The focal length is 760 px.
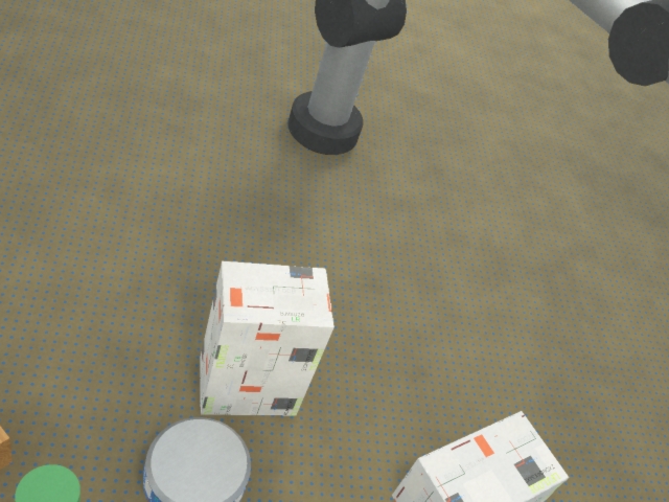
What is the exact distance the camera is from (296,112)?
0.964 m

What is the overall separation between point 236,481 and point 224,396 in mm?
80

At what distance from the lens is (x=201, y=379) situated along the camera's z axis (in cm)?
70.9

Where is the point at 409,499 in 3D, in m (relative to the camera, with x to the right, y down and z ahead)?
(0.065, 0.216, 0.662)

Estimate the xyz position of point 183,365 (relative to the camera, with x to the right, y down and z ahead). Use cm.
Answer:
(-14.2, 10.7, 72.3)

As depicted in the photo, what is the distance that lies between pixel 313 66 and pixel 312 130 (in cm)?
18.8

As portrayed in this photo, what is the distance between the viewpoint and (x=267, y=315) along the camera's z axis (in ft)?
1.982

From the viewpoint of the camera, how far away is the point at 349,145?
978 millimetres

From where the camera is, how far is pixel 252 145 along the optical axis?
3.126 ft

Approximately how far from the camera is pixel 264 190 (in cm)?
90.6

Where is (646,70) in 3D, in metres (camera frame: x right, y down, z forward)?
(0.276, -0.160, 0.662)

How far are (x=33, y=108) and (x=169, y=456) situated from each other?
0.481 m

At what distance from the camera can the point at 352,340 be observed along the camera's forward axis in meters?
0.792

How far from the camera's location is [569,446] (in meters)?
0.772

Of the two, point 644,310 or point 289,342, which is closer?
point 289,342

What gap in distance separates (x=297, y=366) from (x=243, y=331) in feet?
0.239

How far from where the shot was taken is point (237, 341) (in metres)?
0.613

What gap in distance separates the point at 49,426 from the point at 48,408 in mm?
17

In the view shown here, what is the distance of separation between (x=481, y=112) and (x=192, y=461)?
718mm
